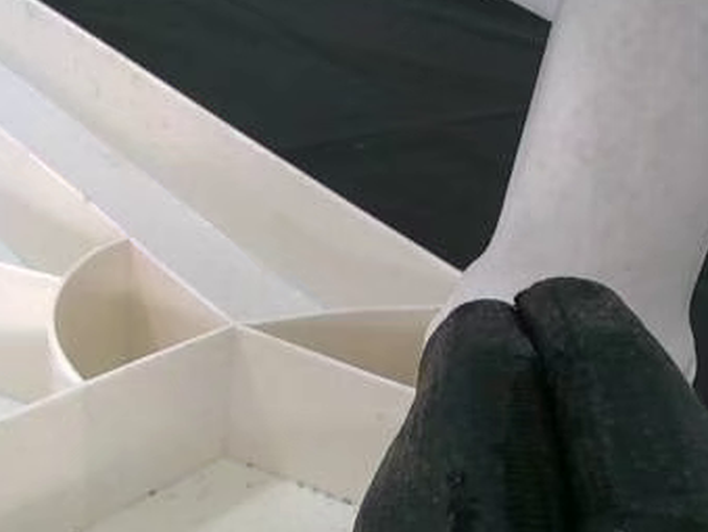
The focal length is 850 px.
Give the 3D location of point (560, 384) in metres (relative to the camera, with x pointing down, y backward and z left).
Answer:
(0.010, -0.071, -0.018)

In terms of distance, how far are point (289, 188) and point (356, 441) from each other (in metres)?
0.081

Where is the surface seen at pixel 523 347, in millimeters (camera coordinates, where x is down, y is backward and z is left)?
(8, -78, -16)

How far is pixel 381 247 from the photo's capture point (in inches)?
7.46

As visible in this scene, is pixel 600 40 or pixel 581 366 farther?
pixel 600 40

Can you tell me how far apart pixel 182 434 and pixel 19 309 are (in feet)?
0.130

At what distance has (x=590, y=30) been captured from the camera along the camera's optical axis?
0.123 meters

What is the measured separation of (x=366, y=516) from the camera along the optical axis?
0.071 metres

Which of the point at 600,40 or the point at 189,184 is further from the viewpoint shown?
the point at 189,184

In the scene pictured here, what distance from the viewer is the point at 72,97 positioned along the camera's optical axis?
0.919 feet

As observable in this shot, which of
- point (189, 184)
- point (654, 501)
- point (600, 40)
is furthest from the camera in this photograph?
point (189, 184)

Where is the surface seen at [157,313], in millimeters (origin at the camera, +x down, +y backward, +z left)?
(9, -167, 37)

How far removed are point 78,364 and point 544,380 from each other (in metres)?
0.107

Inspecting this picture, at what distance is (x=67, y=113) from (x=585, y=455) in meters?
0.250

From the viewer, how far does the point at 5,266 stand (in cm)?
16.1

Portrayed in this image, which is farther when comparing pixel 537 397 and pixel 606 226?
pixel 606 226

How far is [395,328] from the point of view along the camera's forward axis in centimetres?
15.8

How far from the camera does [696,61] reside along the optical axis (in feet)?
0.379

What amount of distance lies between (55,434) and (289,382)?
36mm

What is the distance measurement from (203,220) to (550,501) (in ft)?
0.607

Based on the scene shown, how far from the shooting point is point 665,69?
117 mm

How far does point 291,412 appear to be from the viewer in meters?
0.150

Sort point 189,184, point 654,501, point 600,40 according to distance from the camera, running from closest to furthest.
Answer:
point 654,501 → point 600,40 → point 189,184
